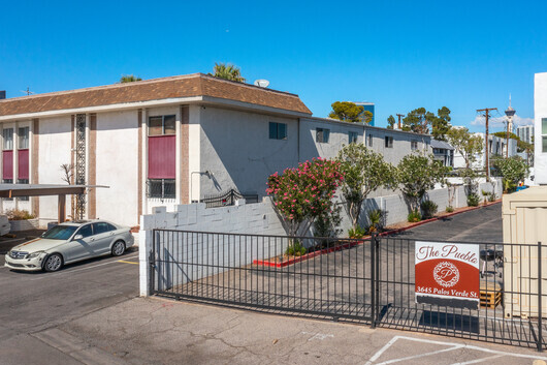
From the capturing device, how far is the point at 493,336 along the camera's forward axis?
7.85 meters

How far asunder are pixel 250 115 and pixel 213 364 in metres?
16.7

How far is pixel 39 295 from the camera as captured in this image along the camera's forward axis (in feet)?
40.8

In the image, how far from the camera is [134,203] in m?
23.0

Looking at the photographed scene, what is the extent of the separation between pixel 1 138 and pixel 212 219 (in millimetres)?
21510

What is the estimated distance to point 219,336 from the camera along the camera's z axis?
8868 mm

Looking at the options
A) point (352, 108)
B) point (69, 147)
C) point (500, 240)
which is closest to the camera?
point (500, 240)

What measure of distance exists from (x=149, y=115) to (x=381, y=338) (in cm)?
1696

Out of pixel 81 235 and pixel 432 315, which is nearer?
pixel 432 315

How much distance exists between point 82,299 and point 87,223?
5531 mm

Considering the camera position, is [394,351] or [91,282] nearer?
[394,351]

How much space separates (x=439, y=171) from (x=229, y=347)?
74.1 feet

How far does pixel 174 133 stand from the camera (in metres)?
21.4

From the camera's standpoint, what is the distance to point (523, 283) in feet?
30.2

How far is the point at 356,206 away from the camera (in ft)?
69.4

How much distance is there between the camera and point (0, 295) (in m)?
12.6

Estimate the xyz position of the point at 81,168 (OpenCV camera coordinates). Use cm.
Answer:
(-1005, -77, 2524)

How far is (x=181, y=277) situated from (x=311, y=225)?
6941 millimetres

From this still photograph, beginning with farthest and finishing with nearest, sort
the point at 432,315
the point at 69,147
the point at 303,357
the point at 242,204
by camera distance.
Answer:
the point at 69,147 → the point at 242,204 → the point at 432,315 → the point at 303,357

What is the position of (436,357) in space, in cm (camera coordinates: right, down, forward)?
(256, 274, 740)

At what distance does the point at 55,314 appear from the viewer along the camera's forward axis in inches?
419

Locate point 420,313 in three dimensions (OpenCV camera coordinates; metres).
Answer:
(3.11, 2.77, 9.94)
